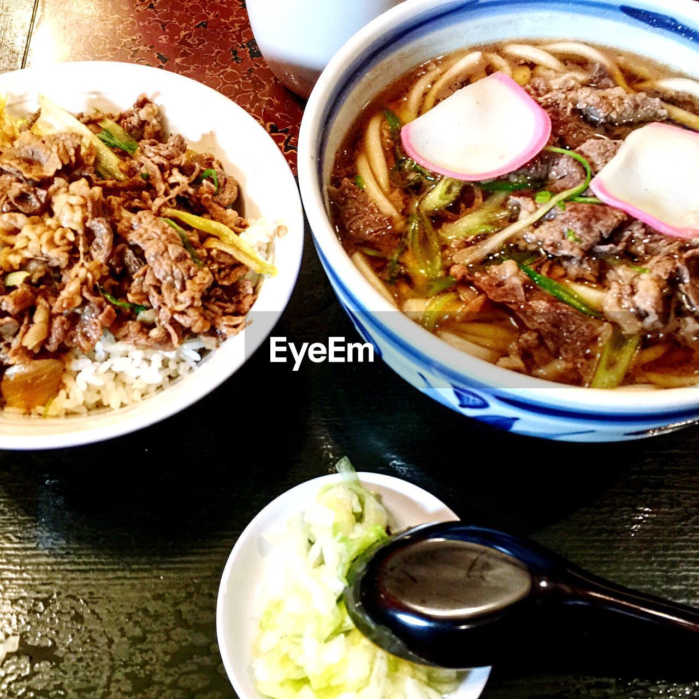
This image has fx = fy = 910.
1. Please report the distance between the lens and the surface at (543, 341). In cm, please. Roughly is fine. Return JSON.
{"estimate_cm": 29}
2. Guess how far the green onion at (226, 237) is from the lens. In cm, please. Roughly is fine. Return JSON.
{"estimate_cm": 35}
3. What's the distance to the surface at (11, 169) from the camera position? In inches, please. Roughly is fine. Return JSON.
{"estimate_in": 14}
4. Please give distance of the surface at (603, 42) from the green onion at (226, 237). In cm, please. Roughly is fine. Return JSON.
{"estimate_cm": 16}
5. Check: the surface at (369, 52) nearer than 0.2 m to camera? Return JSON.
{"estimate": false}
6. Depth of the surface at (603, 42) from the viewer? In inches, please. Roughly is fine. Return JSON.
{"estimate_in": 13}
